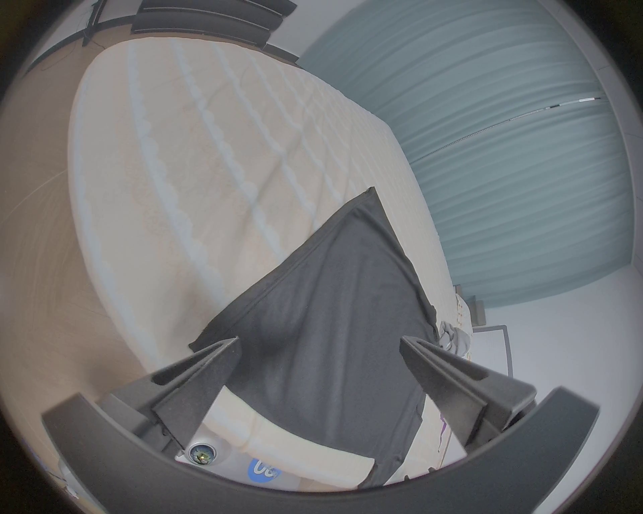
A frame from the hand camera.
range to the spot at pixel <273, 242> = 183 mm
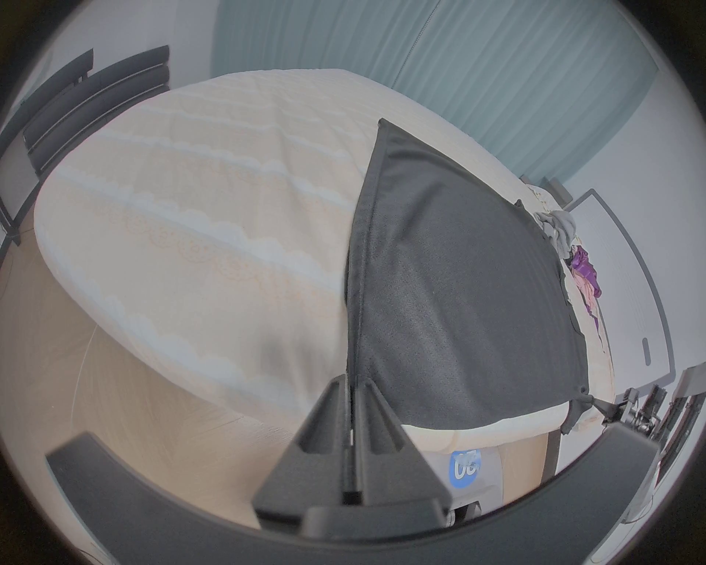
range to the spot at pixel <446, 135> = 505 mm
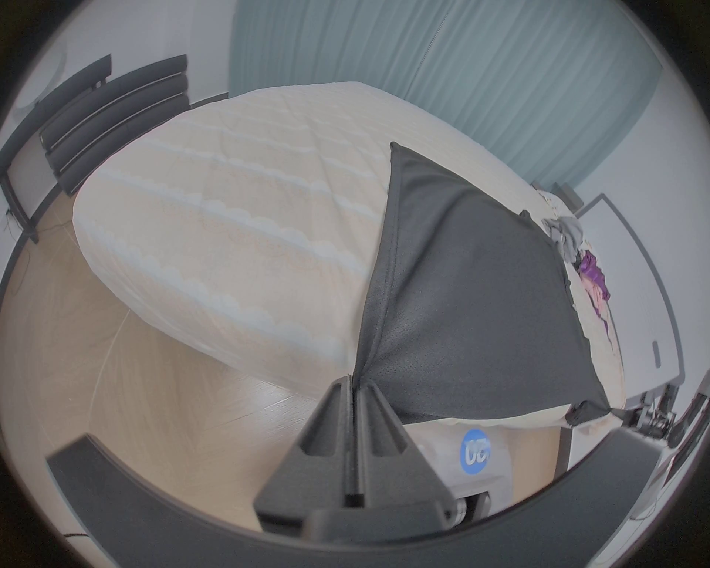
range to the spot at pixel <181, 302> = 124 mm
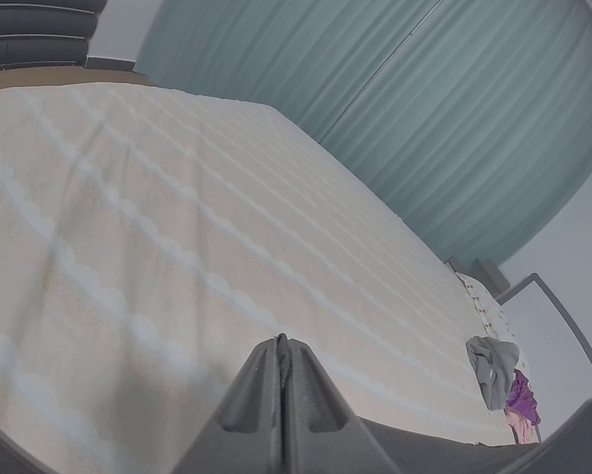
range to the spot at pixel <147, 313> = 139 mm
